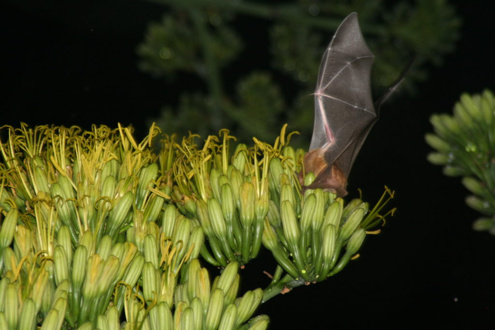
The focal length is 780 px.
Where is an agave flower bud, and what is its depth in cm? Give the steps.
Position in the image: (289, 223)
Endpoints: (284, 200), (294, 247)
Size in the image = √((294 - 284)² + (247 - 200)²) = 48 px
True size ≈ 4.4 cm
Depth = focal length × true size / size in the image = 780 × 4.4 / 48 = 71.5 cm
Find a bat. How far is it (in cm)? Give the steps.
Position in the image: (342, 107)
Endpoints: (328, 188), (356, 14)
Size in the image = √((356 - 328)² + (188 - 14)²) = 176 px
True size ≈ 17.5 cm
Depth = focal length × true size / size in the image = 780 × 17.5 / 176 = 77.6 cm
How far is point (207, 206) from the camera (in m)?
0.72
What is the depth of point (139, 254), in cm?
65.8
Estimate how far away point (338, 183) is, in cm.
73.5
